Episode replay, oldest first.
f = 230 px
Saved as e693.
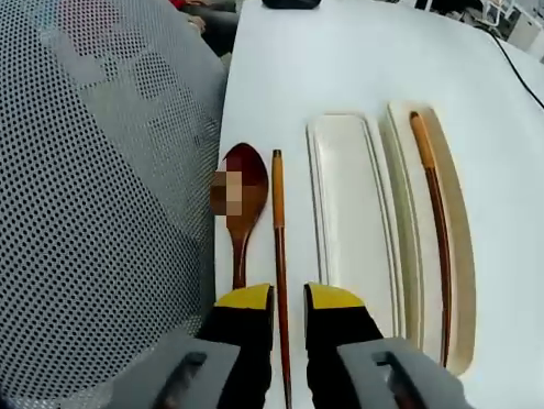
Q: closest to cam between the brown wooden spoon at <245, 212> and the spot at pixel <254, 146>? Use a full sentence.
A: Checking the brown wooden spoon at <245, 212> against the spot at pixel <254, 146>, the one with less depth is the brown wooden spoon at <245, 212>.
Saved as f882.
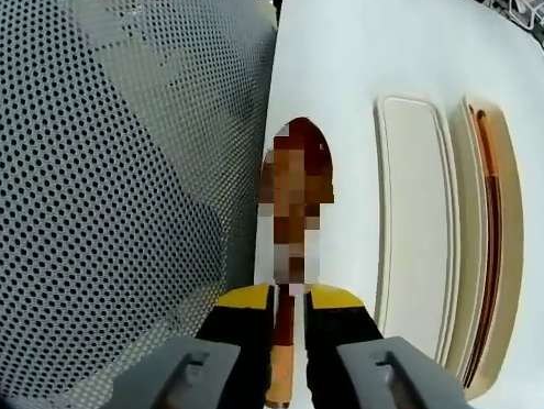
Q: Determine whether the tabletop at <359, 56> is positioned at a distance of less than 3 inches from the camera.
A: No.
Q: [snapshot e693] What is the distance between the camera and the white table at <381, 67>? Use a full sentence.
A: The camera sees the white table at <381, 67> at a depth of 8.6 inches.
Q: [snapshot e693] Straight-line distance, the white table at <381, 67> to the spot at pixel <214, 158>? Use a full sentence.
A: The white table at <381, 67> and the spot at pixel <214, 158> are 8.6 inches apart.
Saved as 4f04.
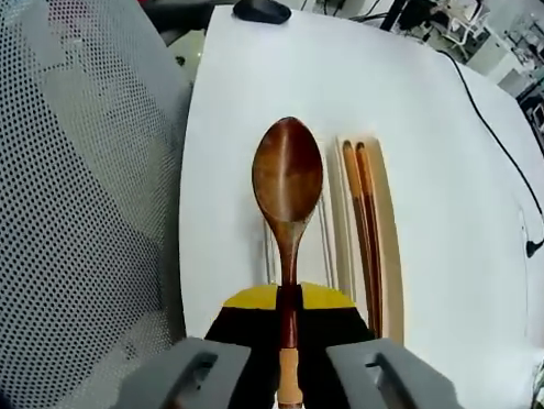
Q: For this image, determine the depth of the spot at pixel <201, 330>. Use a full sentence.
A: The distance between the lens and the spot at pixel <201, 330> is 6.7 inches.
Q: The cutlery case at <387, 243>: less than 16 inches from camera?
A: Yes.
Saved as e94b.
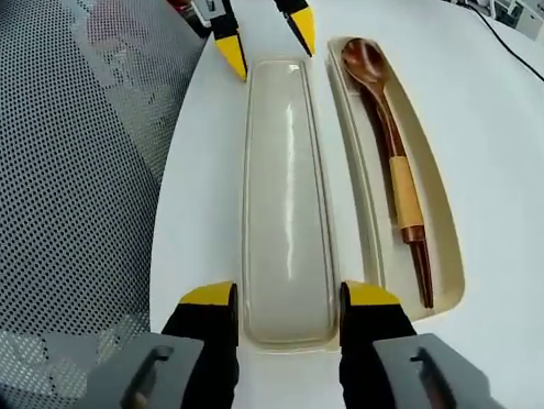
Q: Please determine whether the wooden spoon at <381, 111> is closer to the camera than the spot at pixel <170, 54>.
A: Yes.
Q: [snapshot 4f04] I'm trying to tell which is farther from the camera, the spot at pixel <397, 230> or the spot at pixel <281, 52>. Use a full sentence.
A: Of the spot at pixel <397, 230> and the spot at pixel <281, 52>, the one sitting further away is the spot at pixel <281, 52>.
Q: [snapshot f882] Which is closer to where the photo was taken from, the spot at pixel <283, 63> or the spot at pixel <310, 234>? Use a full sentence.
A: Of the spot at pixel <283, 63> and the spot at pixel <310, 234>, the camera is closer to the spot at pixel <310, 234>.
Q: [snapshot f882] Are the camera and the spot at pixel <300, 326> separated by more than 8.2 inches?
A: No.
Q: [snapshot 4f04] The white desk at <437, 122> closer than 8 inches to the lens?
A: No.
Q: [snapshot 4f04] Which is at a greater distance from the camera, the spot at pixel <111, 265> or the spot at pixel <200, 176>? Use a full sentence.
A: Of the spot at pixel <111, 265> and the spot at pixel <200, 176>, the more remote from the camera is the spot at pixel <200, 176>.
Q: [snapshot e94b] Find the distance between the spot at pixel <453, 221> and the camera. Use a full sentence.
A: The spot at pixel <453, 221> appears at a camera distance of 4.2 inches.
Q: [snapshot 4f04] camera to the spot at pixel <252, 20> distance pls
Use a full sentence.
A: Looking through the camera, the spot at pixel <252, 20> is about 11.7 inches away.
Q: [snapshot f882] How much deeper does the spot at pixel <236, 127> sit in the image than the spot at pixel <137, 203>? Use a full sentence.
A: The spot at pixel <236, 127> sits deeper in the scene than the spot at pixel <137, 203>, by 2.3 inches.
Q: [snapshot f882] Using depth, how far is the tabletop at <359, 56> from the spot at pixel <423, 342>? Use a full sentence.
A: The straight-line distance between the tabletop at <359, 56> and the spot at pixel <423, 342> is 9.0 inches.
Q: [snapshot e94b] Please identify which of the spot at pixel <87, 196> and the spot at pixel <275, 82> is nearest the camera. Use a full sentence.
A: Looking at the spot at pixel <87, 196> and the spot at pixel <275, 82>, what sits nearer the lens is the spot at pixel <87, 196>.
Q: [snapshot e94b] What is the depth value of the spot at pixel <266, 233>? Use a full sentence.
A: As far as I can tell, the spot at pixel <266, 233> is 5.6 inches from the camera.
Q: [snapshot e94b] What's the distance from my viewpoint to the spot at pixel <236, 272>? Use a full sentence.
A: The image puts the spot at pixel <236, 272> at a depth of 5.4 inches.
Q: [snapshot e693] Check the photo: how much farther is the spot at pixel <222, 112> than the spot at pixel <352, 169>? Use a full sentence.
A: From the camera, the spot at pixel <222, 112> is more distant than the spot at pixel <352, 169> by 2.0 inches.
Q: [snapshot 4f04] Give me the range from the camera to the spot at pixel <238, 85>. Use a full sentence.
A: In camera coordinates, the spot at pixel <238, 85> has a depth of 9.9 inches.
